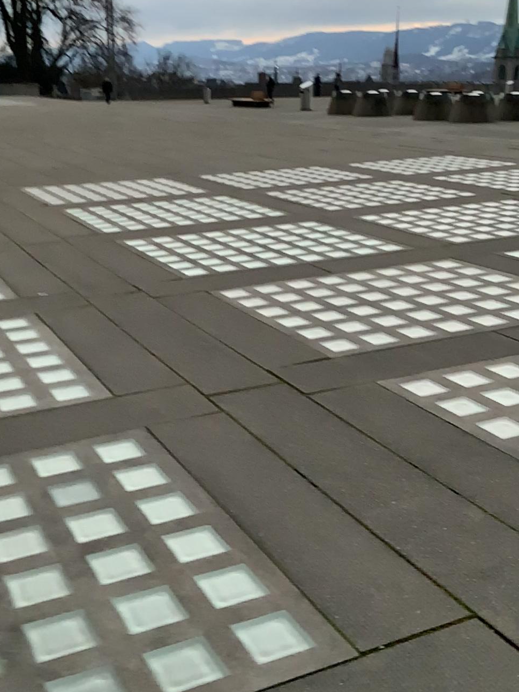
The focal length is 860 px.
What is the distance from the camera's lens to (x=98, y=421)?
12.9ft

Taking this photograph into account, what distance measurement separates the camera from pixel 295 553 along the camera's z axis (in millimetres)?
2893

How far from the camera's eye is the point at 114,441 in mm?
3733

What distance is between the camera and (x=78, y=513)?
3.14 meters

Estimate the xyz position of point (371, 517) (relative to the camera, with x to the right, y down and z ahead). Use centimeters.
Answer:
(39, 60, 312)

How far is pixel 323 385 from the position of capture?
4.39 m

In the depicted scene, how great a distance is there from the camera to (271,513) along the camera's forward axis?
3.15 metres

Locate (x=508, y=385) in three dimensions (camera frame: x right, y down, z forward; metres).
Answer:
(1.23, 0.19, 4.38)

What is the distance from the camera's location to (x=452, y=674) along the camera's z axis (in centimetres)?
235

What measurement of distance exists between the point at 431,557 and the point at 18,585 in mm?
1317

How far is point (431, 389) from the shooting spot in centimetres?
432

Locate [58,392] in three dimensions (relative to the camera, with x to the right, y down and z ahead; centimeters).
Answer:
(-100, 24, 425)

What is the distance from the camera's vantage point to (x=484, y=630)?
2.52 m
